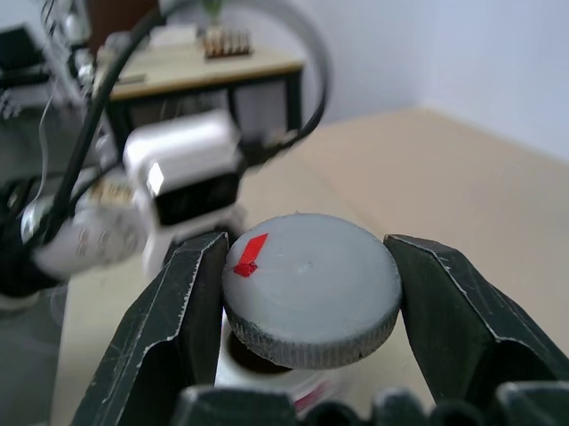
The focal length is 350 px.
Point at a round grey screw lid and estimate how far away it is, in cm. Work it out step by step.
Position in the image: (313, 283)
Opposite edges: (223, 291), (401, 291)
Size in the image = 401 − 223 = 178 px
Physical size ≈ 4.4 cm
Depth = focal length × physical size / size in the image = 350 × 4.4 / 178 = 8.7 cm
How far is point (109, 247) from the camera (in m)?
0.237
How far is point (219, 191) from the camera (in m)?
0.163
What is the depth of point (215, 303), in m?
0.083
